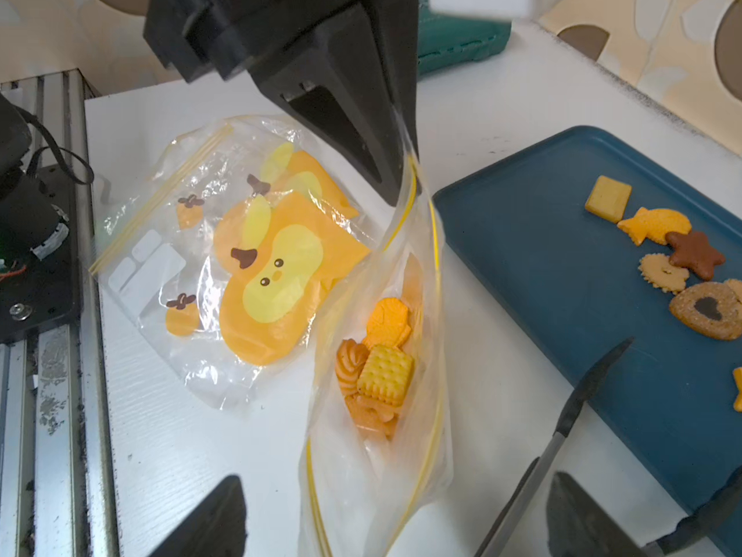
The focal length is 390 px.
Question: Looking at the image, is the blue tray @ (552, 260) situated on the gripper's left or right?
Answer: Right, I think.

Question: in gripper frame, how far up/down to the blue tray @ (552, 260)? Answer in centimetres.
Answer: Move 6.4 centimetres down.

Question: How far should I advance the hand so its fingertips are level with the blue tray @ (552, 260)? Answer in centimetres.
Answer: Approx. 27.8 centimetres.

